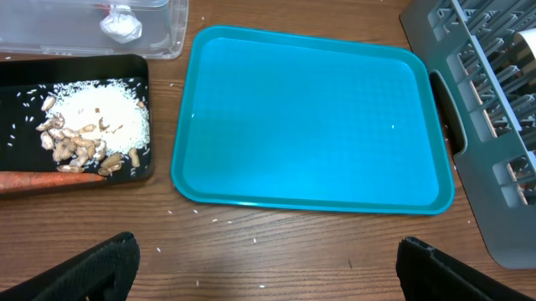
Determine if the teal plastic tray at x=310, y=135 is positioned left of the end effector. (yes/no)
no

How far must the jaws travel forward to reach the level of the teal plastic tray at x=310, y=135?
31.5 centimetres

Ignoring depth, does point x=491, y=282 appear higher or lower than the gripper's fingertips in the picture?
lower

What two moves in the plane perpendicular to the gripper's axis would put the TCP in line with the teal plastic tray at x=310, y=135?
right by 6.4 centimetres, down by 8.9 centimetres

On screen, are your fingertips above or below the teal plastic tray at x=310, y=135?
below

